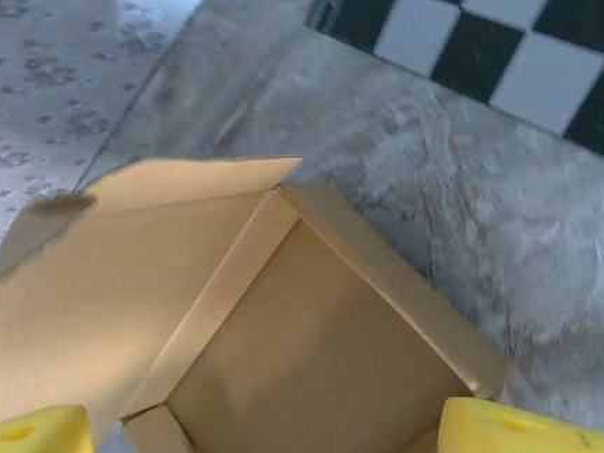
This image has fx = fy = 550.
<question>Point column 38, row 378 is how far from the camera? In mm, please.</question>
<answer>284</answer>
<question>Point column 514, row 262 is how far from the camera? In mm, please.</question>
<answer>329</answer>
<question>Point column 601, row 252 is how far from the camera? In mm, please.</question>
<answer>301</answer>
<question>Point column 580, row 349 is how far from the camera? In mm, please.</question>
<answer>309</answer>
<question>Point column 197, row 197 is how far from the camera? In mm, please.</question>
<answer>269</answer>
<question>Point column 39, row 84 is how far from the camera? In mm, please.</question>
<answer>469</answer>
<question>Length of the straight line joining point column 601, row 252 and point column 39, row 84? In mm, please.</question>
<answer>451</answer>
